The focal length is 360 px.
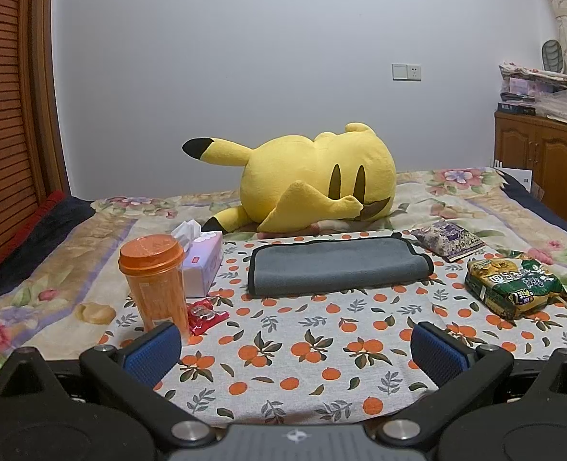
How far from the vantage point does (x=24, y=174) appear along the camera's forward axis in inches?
31.61

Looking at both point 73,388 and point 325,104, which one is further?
point 325,104

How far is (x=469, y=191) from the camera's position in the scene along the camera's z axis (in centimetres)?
106.4

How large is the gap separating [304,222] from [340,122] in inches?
48.17

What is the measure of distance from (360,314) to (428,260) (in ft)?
0.542

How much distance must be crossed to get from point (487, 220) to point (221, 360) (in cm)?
74.8

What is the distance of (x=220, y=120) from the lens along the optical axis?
1.825 m

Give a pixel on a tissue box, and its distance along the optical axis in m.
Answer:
(204, 263), 0.555 m

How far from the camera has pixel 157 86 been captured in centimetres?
173.7

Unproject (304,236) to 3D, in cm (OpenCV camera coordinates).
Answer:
(4.8, 1.3, 81.8)

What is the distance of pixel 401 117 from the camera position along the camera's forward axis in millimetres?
1842

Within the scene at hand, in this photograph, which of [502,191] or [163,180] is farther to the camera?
[163,180]

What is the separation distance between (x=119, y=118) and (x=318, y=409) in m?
1.916

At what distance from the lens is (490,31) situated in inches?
64.34

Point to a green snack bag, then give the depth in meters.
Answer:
(514, 290), 0.428 meters

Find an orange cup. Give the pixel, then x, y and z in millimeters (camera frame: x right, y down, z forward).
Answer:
[154, 280], at (-149, 56, 390)

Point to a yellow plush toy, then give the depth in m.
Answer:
(319, 184), 0.830 m

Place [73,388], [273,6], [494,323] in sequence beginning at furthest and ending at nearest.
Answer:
[273,6] > [494,323] > [73,388]

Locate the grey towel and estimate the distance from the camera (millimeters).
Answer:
(338, 268), 581 millimeters

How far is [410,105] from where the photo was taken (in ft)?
5.963

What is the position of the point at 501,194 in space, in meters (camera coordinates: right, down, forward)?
(0.708, -0.124, 1.008)

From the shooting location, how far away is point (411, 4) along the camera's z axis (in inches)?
63.41
